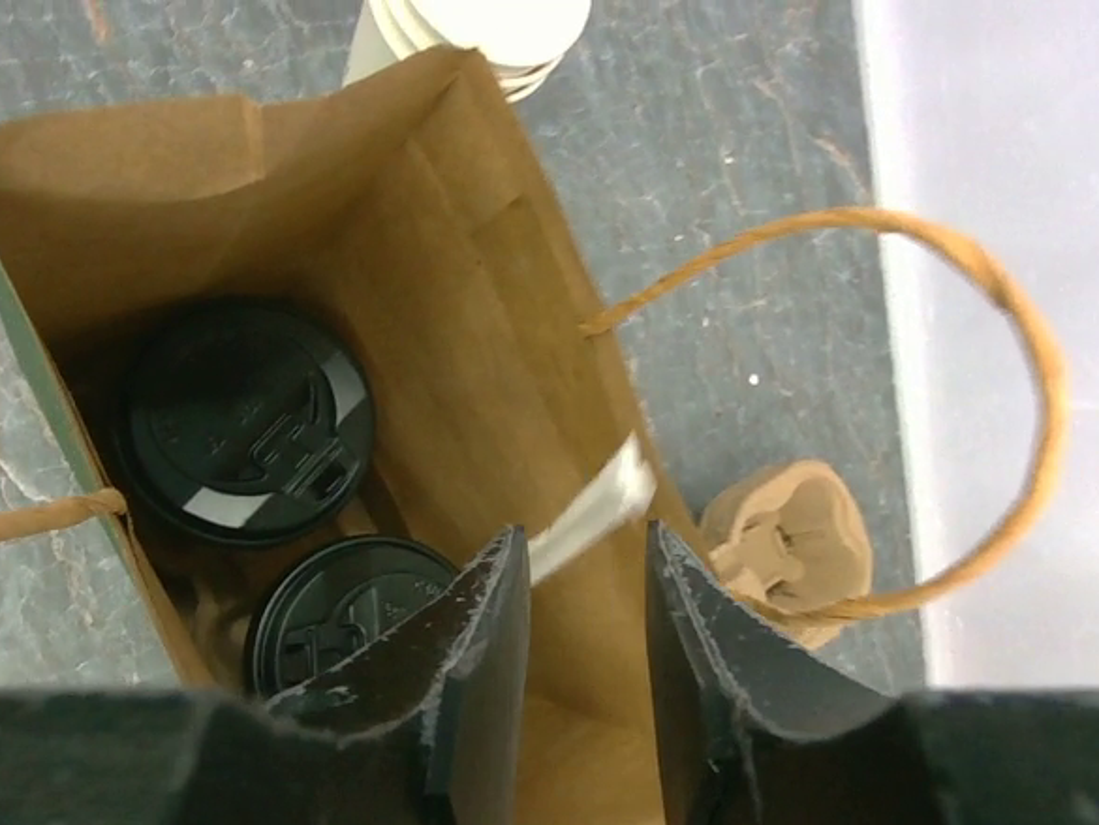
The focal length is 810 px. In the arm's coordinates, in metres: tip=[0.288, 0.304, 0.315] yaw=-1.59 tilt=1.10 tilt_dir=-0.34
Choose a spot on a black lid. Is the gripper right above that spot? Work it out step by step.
Black lid: at (248, 399)
Spot straight below the gripper: (345, 548)
Error right in the picture ≈ -0.036 m
Error up in the picture ≈ 0.051 m
Picture right, in the arm's axes = (cos(yaw), sin(yaw)) = (cos(-1.59), sin(-1.59)) = (-0.019, -1.000)
Picture up, in the arm's axes = (-sin(yaw), cos(yaw)) = (1.000, -0.019)
Move = error right × picture right + error up × picture up = -0.036 × (-0.019, -1.000) + 0.051 × (1.000, -0.019) = (0.052, 0.035) m
Target = tip + move = (0.288, 0.304) + (0.052, 0.035) = (0.340, 0.339) m
Distance to move = √(0.052² + 0.035²) = 0.063 m
Lined up (within 0.02 m)? 0.063 ≥ 0.02, so no
